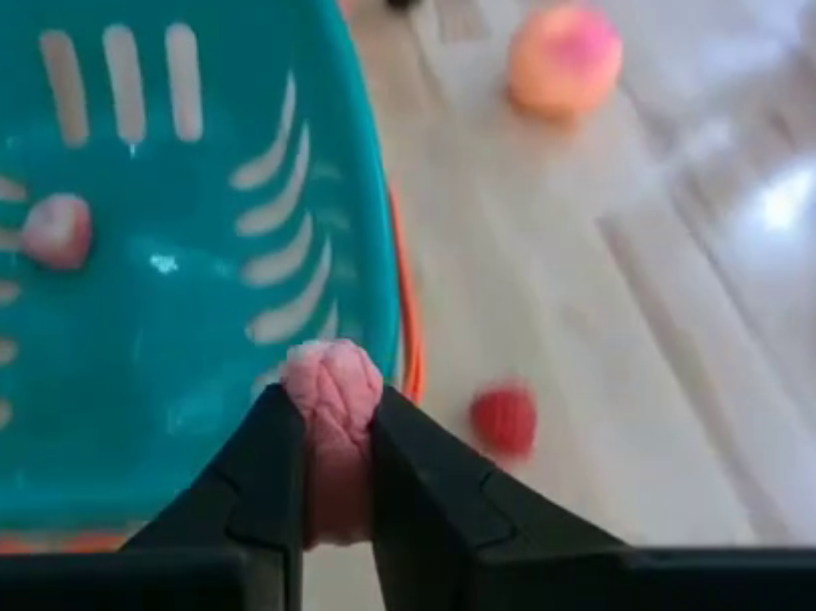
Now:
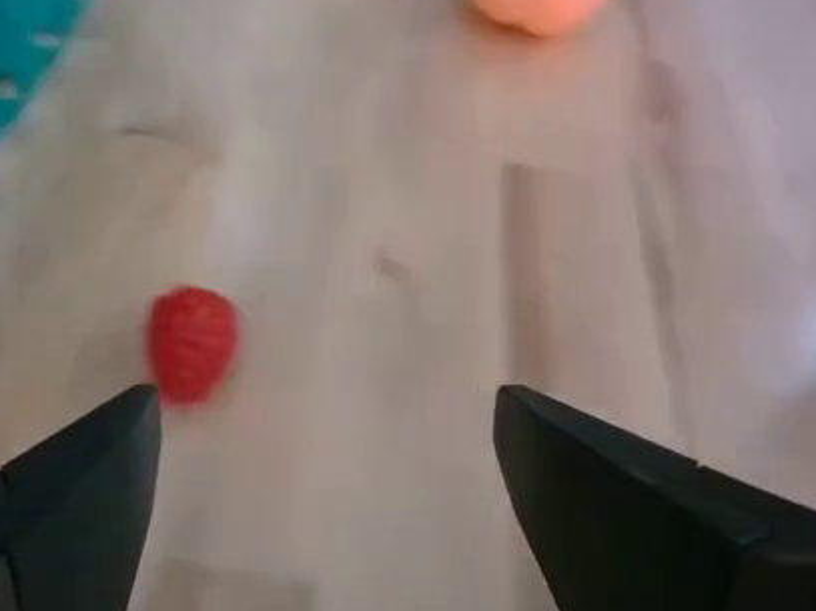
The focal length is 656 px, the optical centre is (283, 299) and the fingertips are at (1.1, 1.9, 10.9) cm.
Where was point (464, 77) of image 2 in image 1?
[537, 160]
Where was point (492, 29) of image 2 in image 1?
[539, 117]
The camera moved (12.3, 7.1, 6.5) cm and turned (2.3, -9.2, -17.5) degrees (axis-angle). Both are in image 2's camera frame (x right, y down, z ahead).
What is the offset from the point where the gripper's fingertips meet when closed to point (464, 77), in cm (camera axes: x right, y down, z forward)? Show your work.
Same point in image 1: (537, 160)
Lens distortion: small
Corrected for the turn = (537, 160) rotated by (-2.3, 9.2, 17.5) degrees = (694, 282)
Disparity in x = 694 - 464 = 230 px
Pixels from centre = 694 - 283 = 411 px
Depth = (focal length · move right - pixels from centre · move ahead) / disparity = (656 · 12.3 - 411 · 6.5) / 230 = (8068.8 - 2671.5) / 230 = 5397.3 / 230 = 23.5 cm
Right of the camera = (x - centre x) · depth / focal length = (464 - 283) · 23.5 / 656 = 6.5 cm
Down from the camera = (y - centre y) · depth / focal length = (77 - 299) · 23.5 / 656 = -8.0 cm
Offset = (right, down, depth) - fingertips = (6.5, -8.0, 23.5) - (1.1, 1.9, 10.9) = (5.4, -9.9, 12.6) cm
Is that point where the fingertips would close? no
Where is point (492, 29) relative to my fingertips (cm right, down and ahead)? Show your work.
Same point in image 1: (539, 117)
Lens distortion: small
Corrected for the turn = (539, 117) rotated by (-2.3, 9.2, 17.5) degrees = (709, 239)
Disparity in x = 709 - 492 = 217 px
Pixels from centre = 709 - 283 = 426 px
Depth = (focal length · move right - pixels from centre · move ahead) / disparity = (656 · 12.3 - 426 · 6.5) / 217 = (8068.8 - 2769) / 217 = 5299.8 / 217 = 24.4 cm
Right of the camera ≈ 7.8 cm
Down from the camera ≈ -10.2 cm
Offset = (right, down, depth) - fingertips = (7.8, -10.2, 24.4) - (1.1, 1.9, 10.9) = (6.7, -12.1, 13.5) cm
Is that point where the fingertips would close? no
